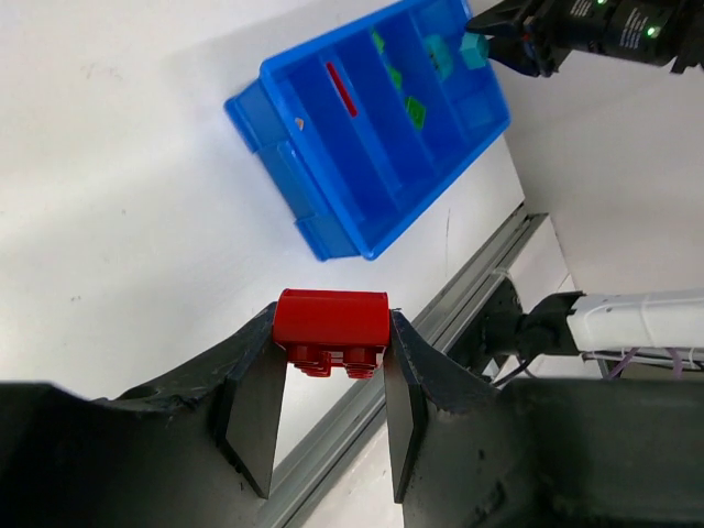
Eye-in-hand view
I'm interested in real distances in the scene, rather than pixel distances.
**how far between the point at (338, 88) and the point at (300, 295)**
0.400 meters

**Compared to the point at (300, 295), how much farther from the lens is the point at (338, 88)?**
0.343 meters

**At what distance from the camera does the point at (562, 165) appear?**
0.756 meters

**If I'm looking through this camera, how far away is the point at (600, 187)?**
0.735 meters

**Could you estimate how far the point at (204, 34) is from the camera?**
0.406 meters

